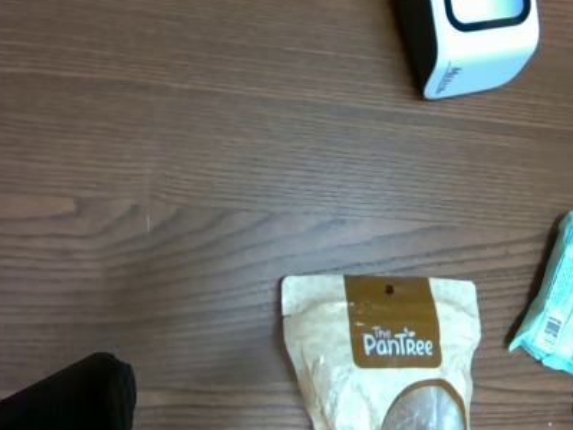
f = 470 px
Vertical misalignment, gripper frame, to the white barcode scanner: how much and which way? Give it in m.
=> The TCP, moving up or down in the tool frame to center on the white barcode scanner, needs to go 0.062 m up.
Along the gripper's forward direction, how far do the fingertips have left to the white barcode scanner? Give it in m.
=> Along the gripper's pointing direction, the white barcode scanner lies ahead of the fingertips by 0.294 m.
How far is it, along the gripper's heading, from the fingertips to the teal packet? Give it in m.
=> The approach-axis offset between the TCP and the teal packet is 0.214 m.
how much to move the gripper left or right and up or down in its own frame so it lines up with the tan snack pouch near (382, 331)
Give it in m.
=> To center the tan snack pouch near (382, 331) on the tool axis, the gripper moves 0.022 m right and 0.137 m down.
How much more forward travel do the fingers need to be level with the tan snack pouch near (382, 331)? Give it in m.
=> The forward offset of the tan snack pouch near (382, 331) from the gripper's fingertips along the gripper's axis is 0.178 m.
